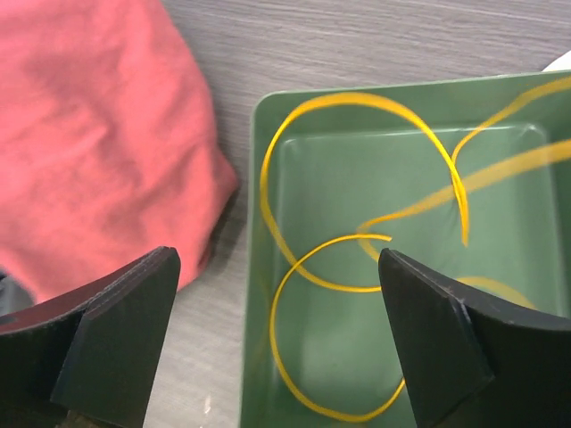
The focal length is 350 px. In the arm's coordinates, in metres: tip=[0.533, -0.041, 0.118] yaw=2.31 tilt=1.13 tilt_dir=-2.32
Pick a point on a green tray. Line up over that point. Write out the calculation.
Green tray: pixel (376, 177)
Spot straight below the gripper: (303, 275)
Offset right in the picture ≈ 0.052 m
Offset up in the picture ≈ 0.064 m
Picture right, in the arm's axes = (cos(yaw), sin(yaw)) = (cos(2.31), sin(2.31)) = (-0.674, 0.739)
Picture up, in the arm's axes = (-sin(yaw), cos(yaw)) = (-0.739, -0.674)
Move = offset right × picture right + offset up × picture up = 0.052 × (-0.674, 0.739) + 0.064 × (-0.739, -0.674) = (-0.082, -0.005) m
Target = tip + move = (0.533, -0.041) + (-0.082, -0.005) = (0.451, -0.046) m
Length of the move = √((-0.082)² + (-0.005)²) = 0.082 m
Already lined up (within 0.02 m)? 0.082 ≥ 0.02, so no
